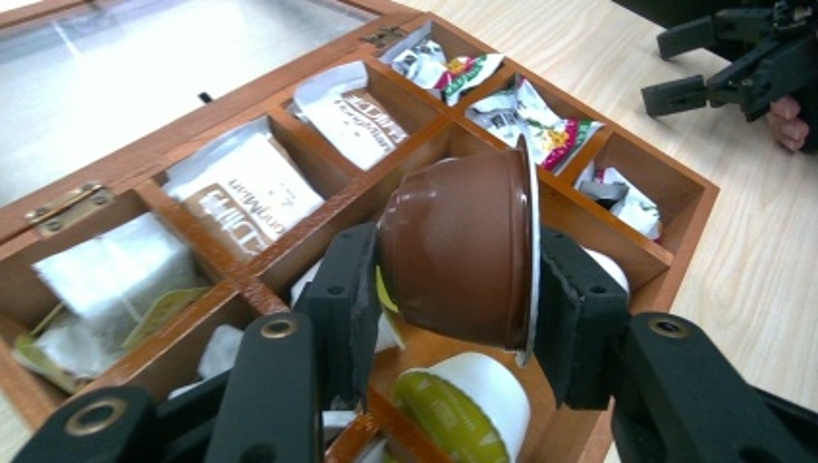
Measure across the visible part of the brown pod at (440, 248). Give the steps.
Actual size ≈ 3.3 cm
Opposite edges: (381, 248), (531, 248)
Size in the image = 531 − 381 = 150 px
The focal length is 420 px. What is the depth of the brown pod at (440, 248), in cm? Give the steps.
Depth = focal length × actual size ÷ size in the image = 420 × 3.3 ÷ 150 = 9.2 cm
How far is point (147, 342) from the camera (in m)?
0.129
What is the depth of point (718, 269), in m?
0.250
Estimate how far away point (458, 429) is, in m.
0.136
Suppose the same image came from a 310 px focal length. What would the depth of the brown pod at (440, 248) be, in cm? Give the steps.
Depth = focal length × actual size ÷ size in the image = 310 × 3.3 ÷ 150 = 6.8 cm
